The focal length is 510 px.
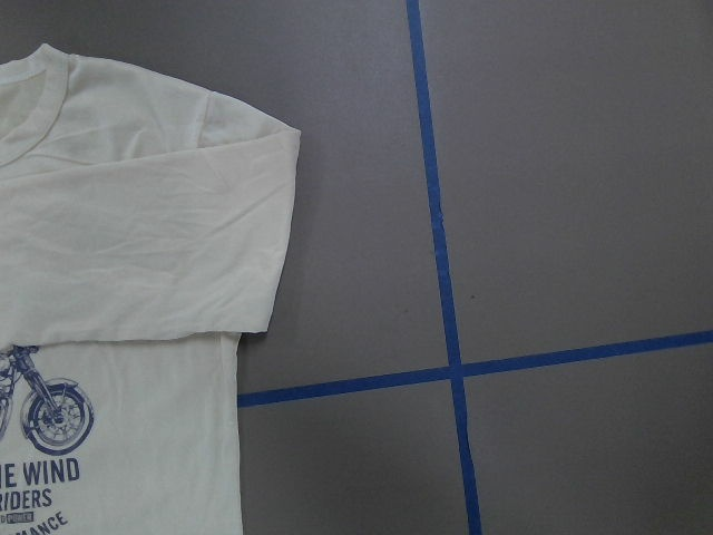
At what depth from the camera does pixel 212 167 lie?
396 millimetres

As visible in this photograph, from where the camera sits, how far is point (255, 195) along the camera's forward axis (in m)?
0.395

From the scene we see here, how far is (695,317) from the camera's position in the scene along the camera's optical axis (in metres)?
0.421

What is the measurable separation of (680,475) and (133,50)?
551 mm

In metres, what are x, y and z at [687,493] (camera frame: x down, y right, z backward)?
(0.183, 0.265, -0.411)

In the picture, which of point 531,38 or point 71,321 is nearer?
point 71,321

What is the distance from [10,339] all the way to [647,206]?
50.9 centimetres

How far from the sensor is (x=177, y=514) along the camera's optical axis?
0.383 m

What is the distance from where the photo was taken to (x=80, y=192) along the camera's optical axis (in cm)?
39.2

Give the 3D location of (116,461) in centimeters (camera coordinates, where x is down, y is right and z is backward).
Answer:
(14.6, -17.9, -38.2)

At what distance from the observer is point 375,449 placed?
398 mm

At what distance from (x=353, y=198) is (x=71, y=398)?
0.261m

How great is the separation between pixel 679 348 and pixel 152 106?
1.520ft

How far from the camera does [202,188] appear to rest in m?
0.395

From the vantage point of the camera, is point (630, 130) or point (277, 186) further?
point (630, 130)

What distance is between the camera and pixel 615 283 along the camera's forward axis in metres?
0.418

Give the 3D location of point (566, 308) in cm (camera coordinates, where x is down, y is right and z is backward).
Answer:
(3.4, 16.8, -41.4)

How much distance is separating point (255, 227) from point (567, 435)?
0.965 ft

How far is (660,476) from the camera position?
411 millimetres

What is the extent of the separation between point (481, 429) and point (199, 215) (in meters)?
0.275

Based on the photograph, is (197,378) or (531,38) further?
(531,38)
